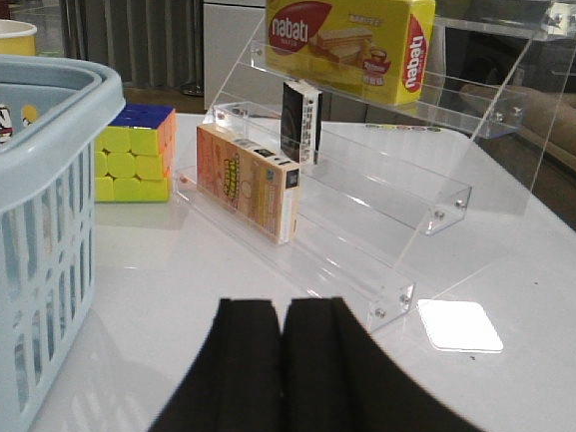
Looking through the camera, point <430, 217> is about 38.2 centimeters away.
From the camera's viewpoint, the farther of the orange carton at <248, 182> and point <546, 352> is the orange carton at <248, 182>.
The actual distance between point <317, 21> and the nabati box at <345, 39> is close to 4.2 centimeters.
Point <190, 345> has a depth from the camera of 36.7 centimeters.
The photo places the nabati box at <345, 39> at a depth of 47.2 centimeters.
